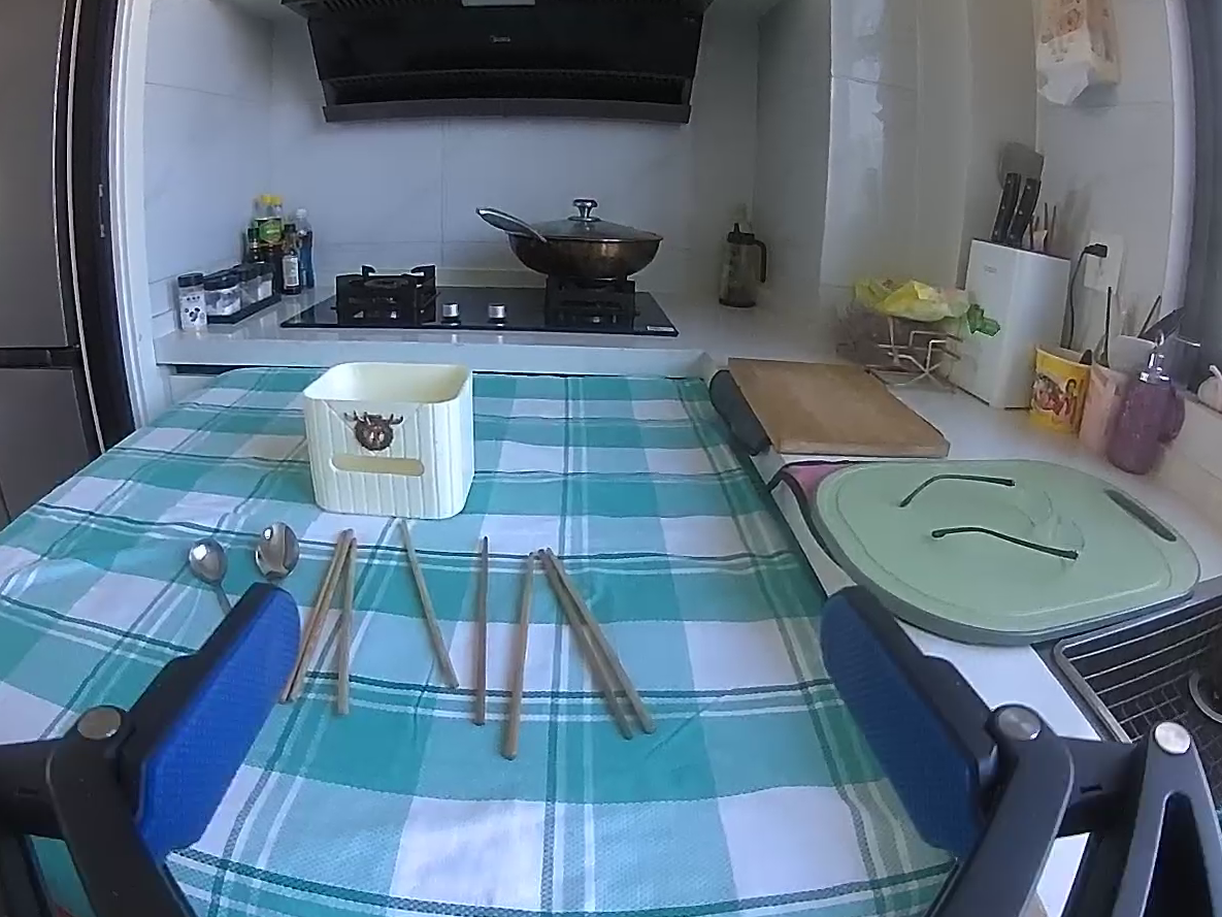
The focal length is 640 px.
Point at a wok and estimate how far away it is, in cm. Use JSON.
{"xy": [582, 246], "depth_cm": 116.2}
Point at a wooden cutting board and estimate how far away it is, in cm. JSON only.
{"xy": [812, 408], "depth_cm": 72.6}
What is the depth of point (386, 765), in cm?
32.8
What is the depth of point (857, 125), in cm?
98.4
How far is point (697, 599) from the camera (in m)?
0.50
